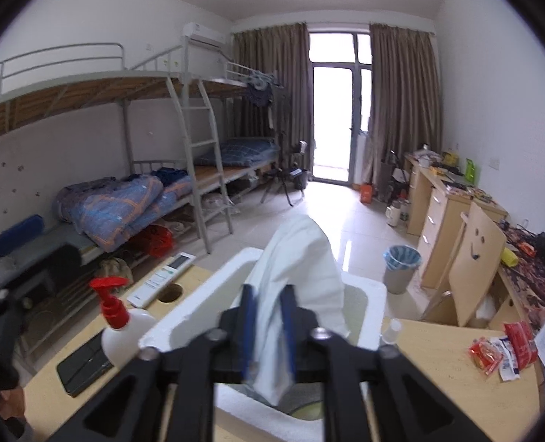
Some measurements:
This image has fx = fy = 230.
The camera sees point [264, 140] at a depth of 11.2 feet.
From the viewpoint of this photo, point [401, 98] is 8.1 feet away.
A straight line from point [258, 105] to point [431, 365] would be 9.2 feet long.
Depth comparison of point [431, 365] and point [164, 110]: the farther is point [164, 110].
